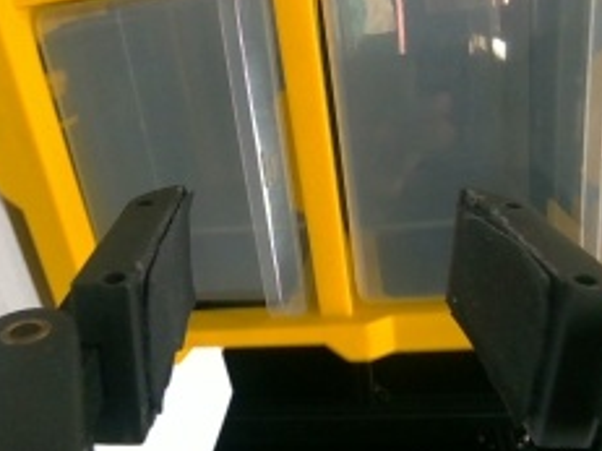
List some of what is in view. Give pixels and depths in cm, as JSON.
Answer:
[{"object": "yellow divider", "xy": [316, 139], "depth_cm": 18.0}]

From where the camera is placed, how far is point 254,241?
20.1cm

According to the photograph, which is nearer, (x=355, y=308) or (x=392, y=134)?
(x=392, y=134)

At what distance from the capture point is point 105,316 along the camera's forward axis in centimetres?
7.3

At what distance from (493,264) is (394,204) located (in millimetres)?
99

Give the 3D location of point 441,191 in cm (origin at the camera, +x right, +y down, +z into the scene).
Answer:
(4.6, -1.1, 18.7)

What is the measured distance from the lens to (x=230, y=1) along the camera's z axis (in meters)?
0.164

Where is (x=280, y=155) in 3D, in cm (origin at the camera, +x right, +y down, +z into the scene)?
(-0.7, -2.3, 18.6)

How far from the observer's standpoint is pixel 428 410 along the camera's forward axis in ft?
4.072

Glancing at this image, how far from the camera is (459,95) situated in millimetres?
175

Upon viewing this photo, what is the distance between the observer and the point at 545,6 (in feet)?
0.532

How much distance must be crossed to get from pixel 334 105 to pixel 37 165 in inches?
4.01

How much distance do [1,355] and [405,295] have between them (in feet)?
0.510

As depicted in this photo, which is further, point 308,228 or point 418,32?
point 308,228

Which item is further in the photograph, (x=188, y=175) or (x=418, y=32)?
(x=188, y=175)

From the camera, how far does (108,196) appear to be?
0.204m

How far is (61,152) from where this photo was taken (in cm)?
19.4
